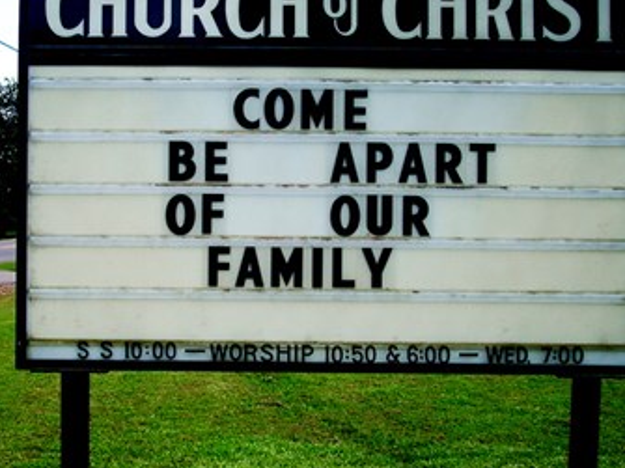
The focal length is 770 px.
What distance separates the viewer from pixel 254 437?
7194mm

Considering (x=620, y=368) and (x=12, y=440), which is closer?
(x=620, y=368)

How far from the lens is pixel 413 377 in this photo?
9551 mm

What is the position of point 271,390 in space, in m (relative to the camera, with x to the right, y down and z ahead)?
(-0.50, 1.84, 9.06)

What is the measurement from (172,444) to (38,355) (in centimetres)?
276

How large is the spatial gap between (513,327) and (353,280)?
98cm

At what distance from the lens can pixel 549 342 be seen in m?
4.71

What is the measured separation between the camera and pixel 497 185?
15.4ft

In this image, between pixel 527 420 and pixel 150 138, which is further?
pixel 527 420

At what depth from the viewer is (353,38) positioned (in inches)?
181

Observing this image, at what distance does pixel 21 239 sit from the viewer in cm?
442

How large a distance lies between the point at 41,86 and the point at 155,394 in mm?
5001

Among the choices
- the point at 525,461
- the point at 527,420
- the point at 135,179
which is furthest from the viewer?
the point at 527,420

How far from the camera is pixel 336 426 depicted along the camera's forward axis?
7683 mm

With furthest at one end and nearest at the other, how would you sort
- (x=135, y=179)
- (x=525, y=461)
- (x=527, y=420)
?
1. (x=527, y=420)
2. (x=525, y=461)
3. (x=135, y=179)

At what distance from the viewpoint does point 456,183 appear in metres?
4.66

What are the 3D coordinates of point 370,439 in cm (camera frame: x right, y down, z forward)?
(52, 189, 725)

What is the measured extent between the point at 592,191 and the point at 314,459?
10.8 ft

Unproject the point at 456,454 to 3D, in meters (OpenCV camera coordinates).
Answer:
(1.21, 1.88, 6.82)

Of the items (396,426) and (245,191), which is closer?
(245,191)

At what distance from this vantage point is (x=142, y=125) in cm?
445

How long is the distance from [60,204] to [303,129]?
1.51 meters

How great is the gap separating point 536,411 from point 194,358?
4966 millimetres
